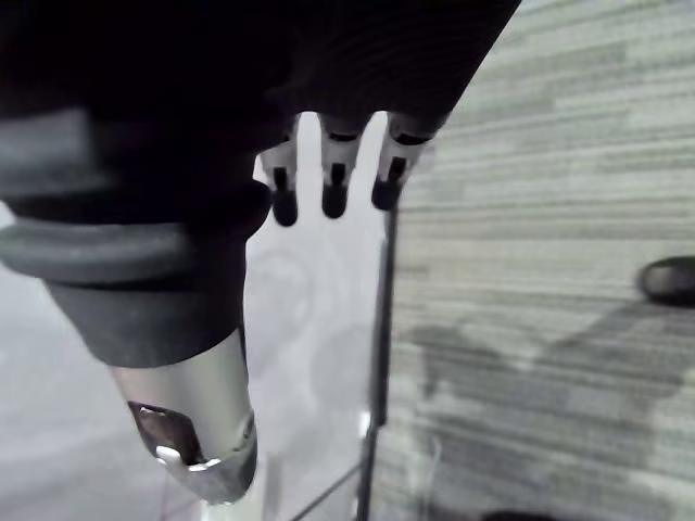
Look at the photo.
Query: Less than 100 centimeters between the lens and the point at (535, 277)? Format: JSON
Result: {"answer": true}
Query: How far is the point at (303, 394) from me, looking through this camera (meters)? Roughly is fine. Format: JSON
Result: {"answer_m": 0.45}
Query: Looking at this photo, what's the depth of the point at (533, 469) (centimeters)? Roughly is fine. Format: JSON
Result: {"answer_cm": 50}
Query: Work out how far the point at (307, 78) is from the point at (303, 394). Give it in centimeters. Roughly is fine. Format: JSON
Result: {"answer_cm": 44}
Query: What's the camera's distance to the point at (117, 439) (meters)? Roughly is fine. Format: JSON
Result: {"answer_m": 0.25}
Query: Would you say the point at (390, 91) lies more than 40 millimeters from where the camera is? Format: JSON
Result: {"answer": true}
